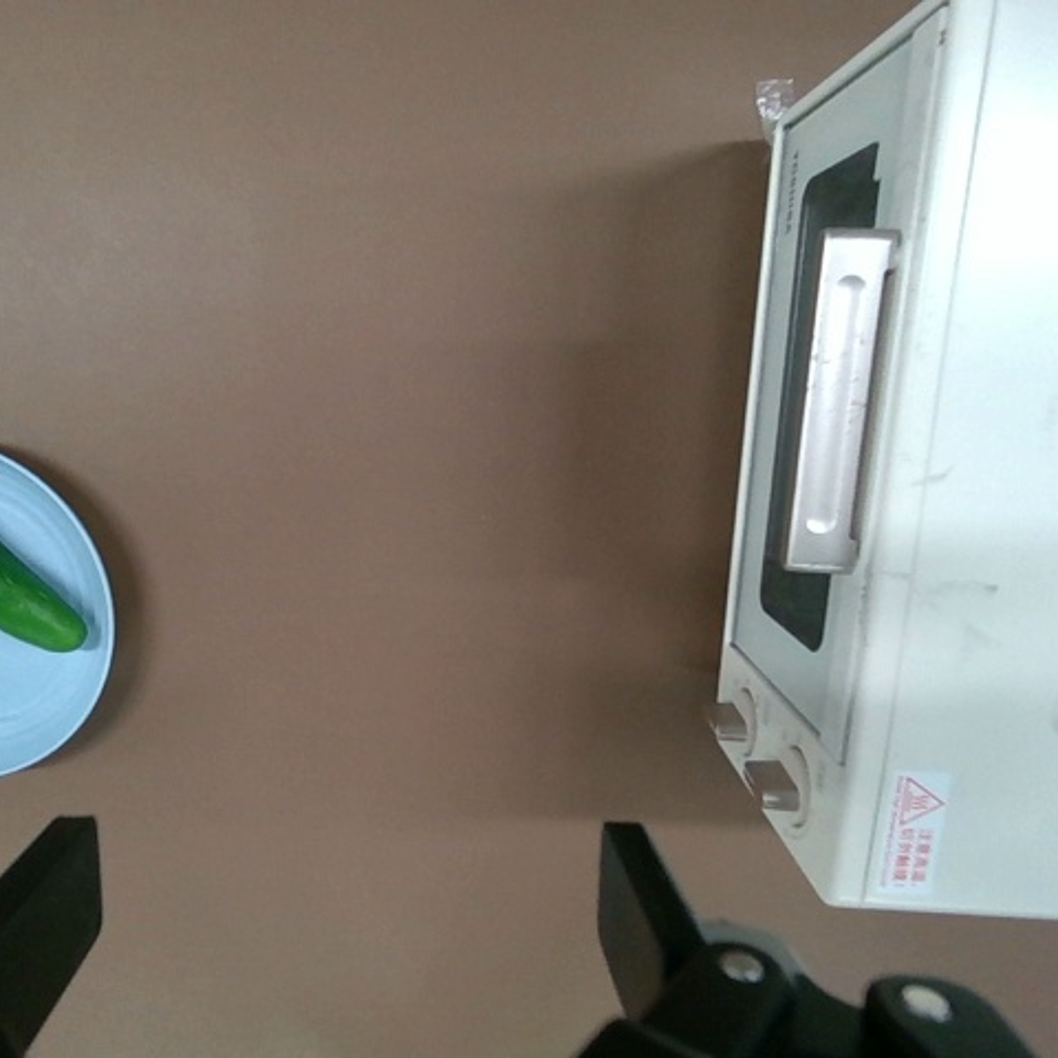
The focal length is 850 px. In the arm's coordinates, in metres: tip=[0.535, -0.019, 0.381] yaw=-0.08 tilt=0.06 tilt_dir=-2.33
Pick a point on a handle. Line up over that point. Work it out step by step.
Handle: at (818, 545)
Where the gripper would land: (431, 507)
Gap right in the picture ≈ 0.162 m
Gap up in the picture ≈ 0.010 m (measured in the arm's xy plane; from this camera angle, the point appears below the landing spot)
Picture right, in the arm's axes = (cos(yaw), sin(yaw)) = (cos(-0.08), sin(-0.08)) = (0.997, -0.080)
Picture up, in the arm's axes = (-sin(yaw), cos(yaw)) = (0.080, 0.997)
Move = gap right × picture right + gap up × picture up = 0.162 × (0.997, -0.080) + 0.010 × (0.080, 0.997) = (0.162, -0.003) m
Goal = tip + move = (0.535, -0.019) + (0.162, -0.003) = (0.697, -0.022) m
Length of the move = √(0.162² + (-0.003)²) = 0.162 m
Already lined up (within 0.02 m)? 0.162 ≥ 0.02, so no
